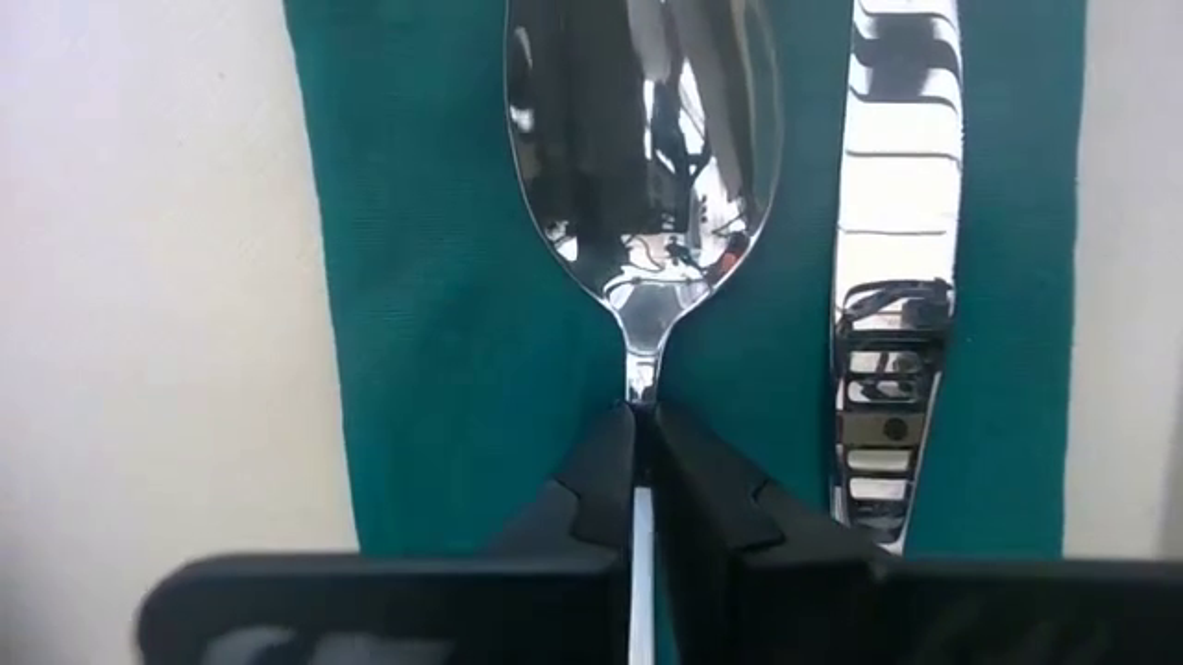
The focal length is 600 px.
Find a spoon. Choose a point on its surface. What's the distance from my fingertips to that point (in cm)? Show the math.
Where the fingertips would meet: pixel (648, 430), depth ≈ 10.9 cm
Spoon: pixel (646, 167), depth ≈ 9.5 cm
Ahead = object depth − fingertip depth = 9.5 − 10.9 = -1.4 cm
Right of the fingertips ≈ -0.2 cm
Down from the fingertips ≈ -4.4 cm
Straight-line distance = √(ahead² + right² + down²) = √((-1.4)² + (-0.2)² + (-4.4)²) = 4.6 cm
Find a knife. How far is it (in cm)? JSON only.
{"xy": [895, 185], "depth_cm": 9.2}
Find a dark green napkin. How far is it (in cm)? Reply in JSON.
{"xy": [426, 278], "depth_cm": 10.4}
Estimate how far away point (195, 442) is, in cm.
11.6
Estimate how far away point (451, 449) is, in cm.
10.9
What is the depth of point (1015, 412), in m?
0.099
